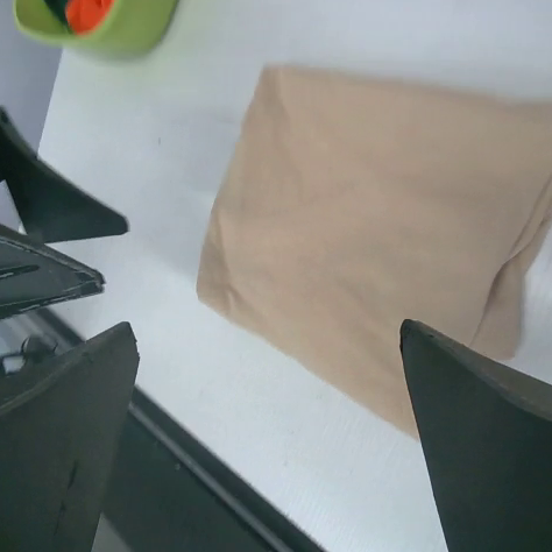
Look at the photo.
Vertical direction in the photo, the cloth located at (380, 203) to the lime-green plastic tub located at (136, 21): up.
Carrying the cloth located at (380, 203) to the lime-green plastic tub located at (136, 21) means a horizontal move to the left in the frame.
